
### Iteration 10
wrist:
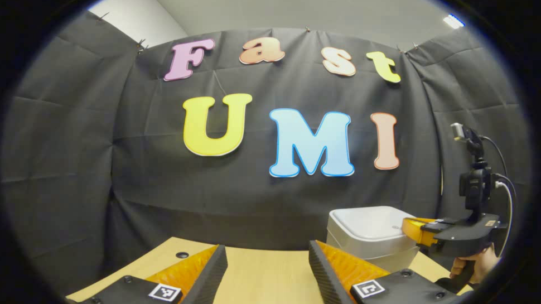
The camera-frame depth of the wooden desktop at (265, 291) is 40.9 cm.
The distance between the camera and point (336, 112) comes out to 84.2 cm.
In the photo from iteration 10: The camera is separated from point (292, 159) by 79.1 cm.

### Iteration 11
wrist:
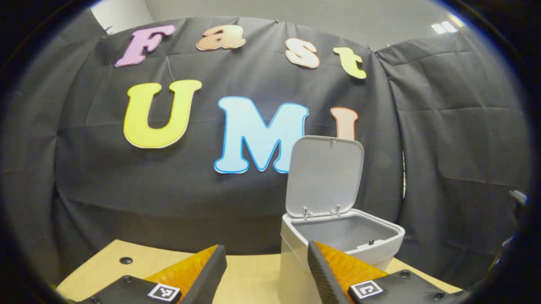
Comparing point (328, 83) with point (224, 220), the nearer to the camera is point (224, 220).
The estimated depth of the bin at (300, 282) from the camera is 25.1 cm.
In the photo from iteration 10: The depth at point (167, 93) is 84.5 cm.

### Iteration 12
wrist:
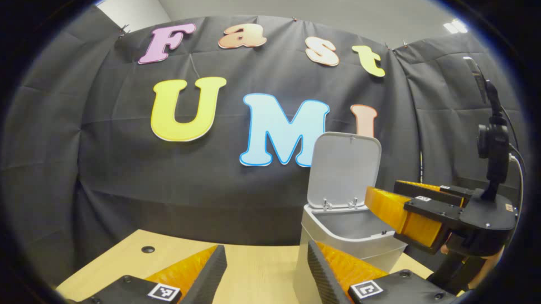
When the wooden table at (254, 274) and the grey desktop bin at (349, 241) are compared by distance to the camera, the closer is the grey desktop bin.
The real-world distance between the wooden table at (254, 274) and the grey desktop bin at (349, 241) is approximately 41.5 cm.
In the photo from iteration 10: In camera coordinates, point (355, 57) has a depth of 90.6 cm.

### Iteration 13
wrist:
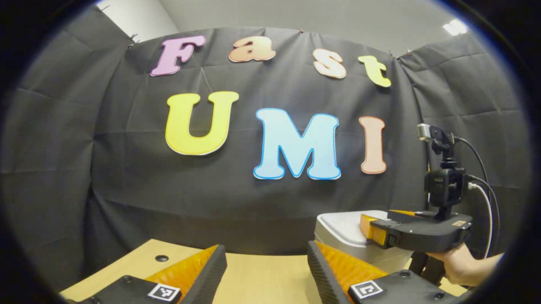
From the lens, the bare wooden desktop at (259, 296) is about 37.3 cm away.
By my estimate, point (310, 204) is 73.1 cm from the camera.
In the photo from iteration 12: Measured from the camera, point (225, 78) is 76.8 cm away.
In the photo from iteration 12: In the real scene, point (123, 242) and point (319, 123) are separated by 108.9 cm, point to point.
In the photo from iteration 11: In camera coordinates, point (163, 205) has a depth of 57.7 cm.
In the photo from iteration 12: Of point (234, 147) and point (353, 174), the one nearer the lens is point (353, 174).
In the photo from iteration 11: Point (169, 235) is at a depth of 56.5 cm.
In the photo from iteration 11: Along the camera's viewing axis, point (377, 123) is 93.2 cm out.
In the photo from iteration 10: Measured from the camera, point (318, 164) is 79.4 cm away.
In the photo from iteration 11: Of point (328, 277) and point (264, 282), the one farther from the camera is point (264, 282).
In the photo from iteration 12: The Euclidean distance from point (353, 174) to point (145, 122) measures 85.7 cm.
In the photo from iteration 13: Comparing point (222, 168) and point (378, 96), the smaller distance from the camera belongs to point (222, 168).
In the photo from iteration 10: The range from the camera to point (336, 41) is 92.3 cm.
